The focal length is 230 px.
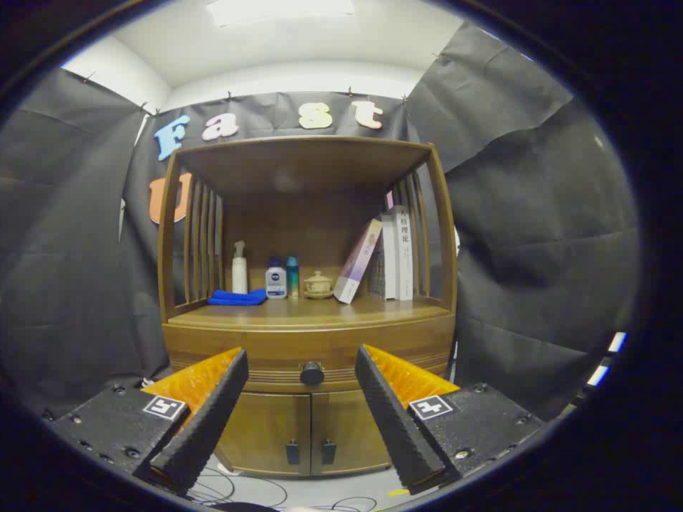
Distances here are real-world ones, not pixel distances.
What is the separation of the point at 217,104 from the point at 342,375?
1825mm

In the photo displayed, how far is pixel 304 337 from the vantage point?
0.337 metres

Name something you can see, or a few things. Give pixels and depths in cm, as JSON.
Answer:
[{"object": "small lotion bottle", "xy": [275, 279], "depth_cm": 61.6}, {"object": "dark round knob", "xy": [311, 373], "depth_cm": 29.8}, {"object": "white spray bottle", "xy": [238, 267], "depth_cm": 60.9}, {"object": "lidded cup", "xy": [318, 284], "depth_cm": 61.3}, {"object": "countertop", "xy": [309, 312], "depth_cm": 45.2}, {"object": "folded blue cloth", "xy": [236, 297], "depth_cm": 50.4}]

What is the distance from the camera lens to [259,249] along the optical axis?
671mm

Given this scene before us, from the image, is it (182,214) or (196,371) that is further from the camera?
(182,214)

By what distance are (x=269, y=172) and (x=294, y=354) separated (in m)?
0.472

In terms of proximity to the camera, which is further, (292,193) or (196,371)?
(292,193)

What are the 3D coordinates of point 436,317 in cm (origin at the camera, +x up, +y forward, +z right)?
(-12.5, 37.9, 17.7)

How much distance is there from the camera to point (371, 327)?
14.04 inches

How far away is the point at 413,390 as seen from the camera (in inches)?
3.39

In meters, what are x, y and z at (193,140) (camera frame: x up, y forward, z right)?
(0.846, 1.020, -0.872)

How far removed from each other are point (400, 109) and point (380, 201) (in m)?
1.183

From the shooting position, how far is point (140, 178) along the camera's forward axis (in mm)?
801

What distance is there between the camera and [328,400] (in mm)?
325

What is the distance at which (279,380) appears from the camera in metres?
0.321

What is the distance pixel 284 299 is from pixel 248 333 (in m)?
0.284

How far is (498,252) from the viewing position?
2.472ft

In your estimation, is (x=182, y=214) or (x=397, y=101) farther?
(x=397, y=101)
